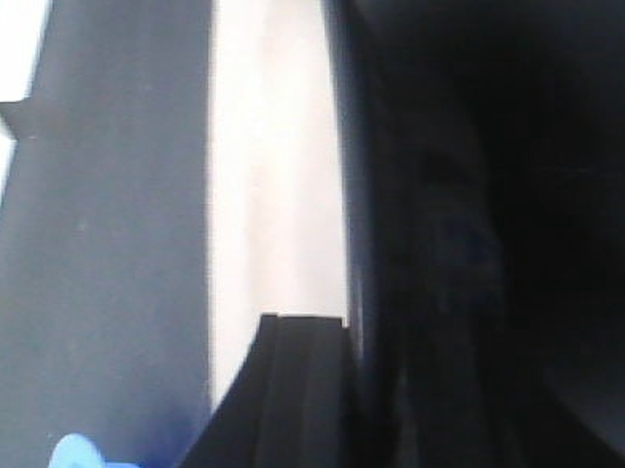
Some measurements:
Q: What depth does the camera see the point at (x=275, y=301) at? Answer in millimetres. Tell me briefly.
A: Depth: 252 mm.
Q: So how far away from us is the point at (x=314, y=339) in this picture? Answer in millimetres. Tell me briefly.
A: 106 mm.
Q: So how much further back is the point at (x=191, y=56) than the point at (x=385, y=74), then? Answer in millimetres. Tell me briefly.
A: 148 mm more distance.
Q: How far is the point at (x=242, y=166) from where the picture was taken? Answer in millimetres. Tell me briefly.
A: Approximately 264 mm.
Q: Please determine how far apart the point at (x=134, y=107) and the point at (x=275, y=301) are. Answer in millimetres. Tell me briefly.
A: roughly 196 mm
